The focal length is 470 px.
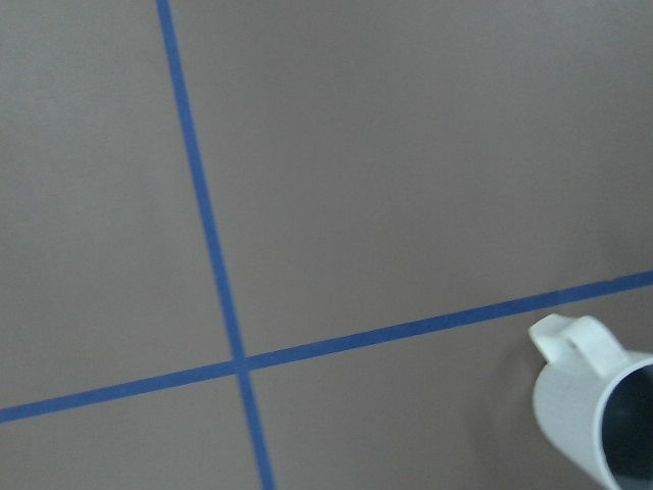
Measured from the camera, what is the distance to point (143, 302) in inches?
14.02

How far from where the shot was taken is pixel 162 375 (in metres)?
0.350

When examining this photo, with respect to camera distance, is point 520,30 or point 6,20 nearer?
point 520,30

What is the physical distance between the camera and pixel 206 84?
0.368m

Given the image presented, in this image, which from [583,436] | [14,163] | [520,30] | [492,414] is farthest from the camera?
[14,163]

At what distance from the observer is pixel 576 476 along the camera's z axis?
319mm

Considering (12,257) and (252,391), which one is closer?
(252,391)

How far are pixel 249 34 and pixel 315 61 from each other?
0.058m

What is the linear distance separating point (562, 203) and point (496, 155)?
2.25 inches

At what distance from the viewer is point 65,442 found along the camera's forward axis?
0.352 metres

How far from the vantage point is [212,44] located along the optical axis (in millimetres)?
371

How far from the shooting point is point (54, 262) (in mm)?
365

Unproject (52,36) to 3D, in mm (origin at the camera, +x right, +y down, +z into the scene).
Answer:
(-223, -172, 383)

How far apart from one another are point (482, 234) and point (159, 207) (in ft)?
0.788

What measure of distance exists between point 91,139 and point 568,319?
14.93 inches

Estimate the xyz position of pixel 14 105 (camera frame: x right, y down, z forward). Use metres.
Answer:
(-0.252, -0.115, 0.381)

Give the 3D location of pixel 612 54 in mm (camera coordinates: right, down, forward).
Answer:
(207, -140, 343)

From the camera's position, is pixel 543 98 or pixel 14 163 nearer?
pixel 543 98

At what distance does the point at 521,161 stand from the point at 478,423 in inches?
7.36

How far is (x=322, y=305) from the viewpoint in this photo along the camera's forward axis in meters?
0.344

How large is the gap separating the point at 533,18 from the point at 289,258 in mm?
253

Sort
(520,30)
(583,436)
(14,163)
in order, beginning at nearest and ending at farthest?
(583,436) < (520,30) < (14,163)

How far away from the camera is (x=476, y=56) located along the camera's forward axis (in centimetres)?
35.1
